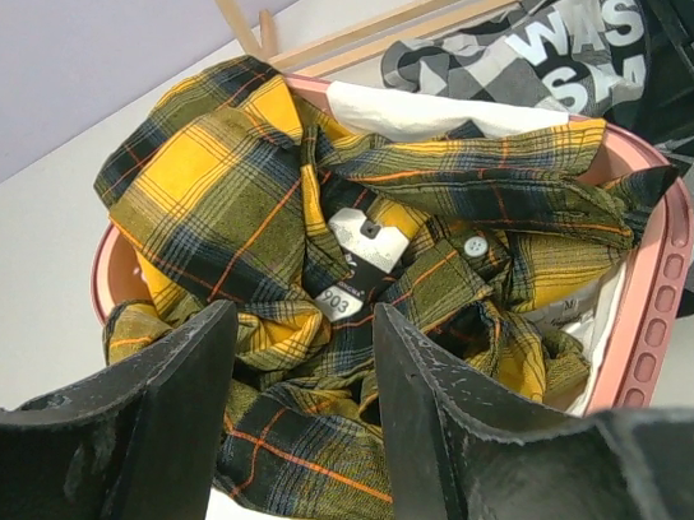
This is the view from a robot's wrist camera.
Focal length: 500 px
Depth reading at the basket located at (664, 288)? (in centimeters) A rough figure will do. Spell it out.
twenty centimetres
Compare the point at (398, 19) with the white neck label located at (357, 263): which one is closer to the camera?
the white neck label located at (357, 263)
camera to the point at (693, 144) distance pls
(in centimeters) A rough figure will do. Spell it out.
thirty-three centimetres
